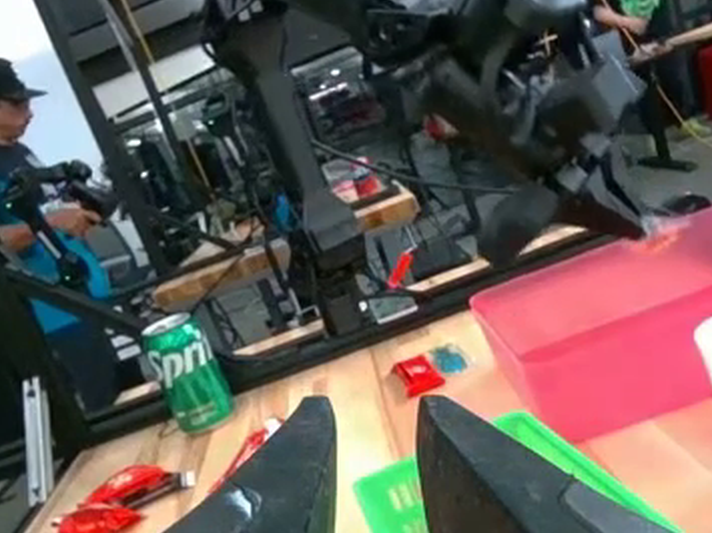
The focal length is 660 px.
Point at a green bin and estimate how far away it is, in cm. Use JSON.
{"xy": [388, 491], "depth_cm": 38.3}
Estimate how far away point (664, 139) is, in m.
4.129
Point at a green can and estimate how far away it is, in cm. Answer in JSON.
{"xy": [179, 351], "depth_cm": 67.2}
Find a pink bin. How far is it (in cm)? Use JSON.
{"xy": [588, 323], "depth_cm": 59.4}
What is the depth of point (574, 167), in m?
0.466
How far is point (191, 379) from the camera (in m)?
0.681
